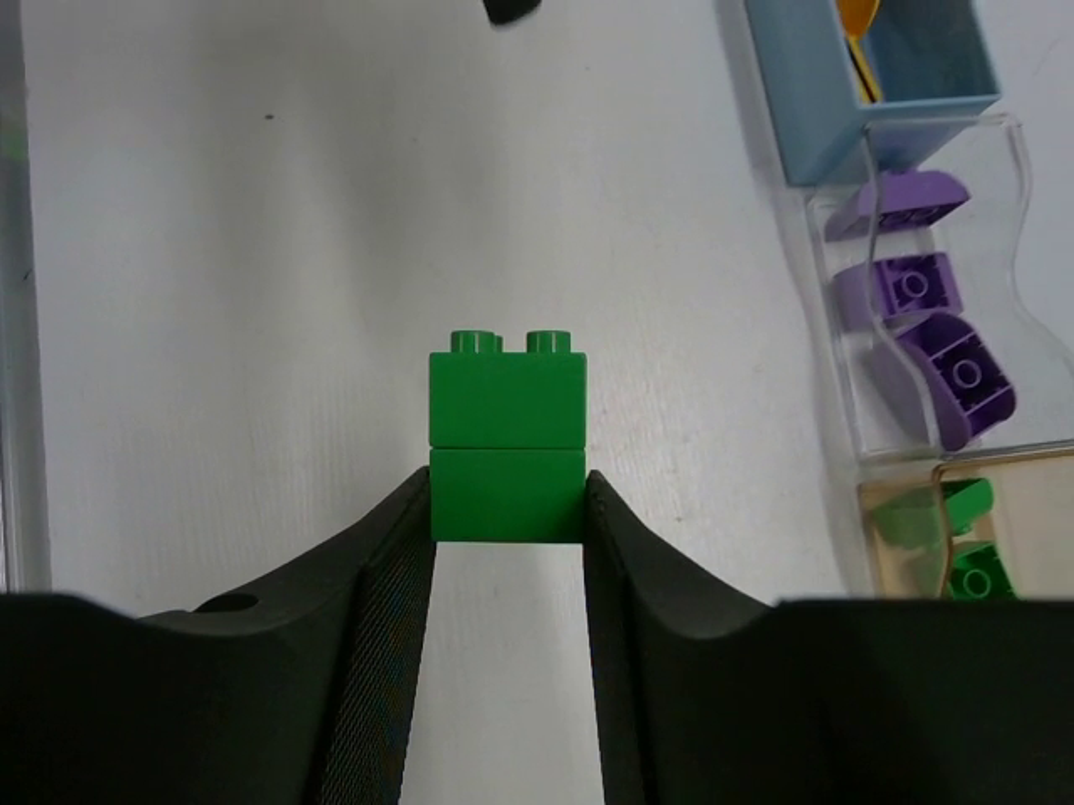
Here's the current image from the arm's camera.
### Return the name of the smaller real object: the green brick @ x=494, y=495 or the purple lego @ x=915, y=284.
(A) the purple lego (B) the green brick
B

### Which vertical direction in the image is the green brick @ x=494, y=495 from the blue container @ x=927, y=49? Pick up or down.
(A) up (B) down
B

### Compared with the green brick @ x=494, y=495, is the purple lego @ x=915, y=284 farther from the camera or closer to it?
(A) farther (B) closer
A

### The green lego @ x=979, y=577 is fixed. To meet it, should the green brick @ x=494, y=495 go farther from the camera or closer to the camera? Pick one of those two.
(A) farther (B) closer
A

### Pick farther or closer: relative to the camera, which way must the blue container @ x=927, y=49 move to reach the green brick @ x=494, y=495?
(A) farther (B) closer
B

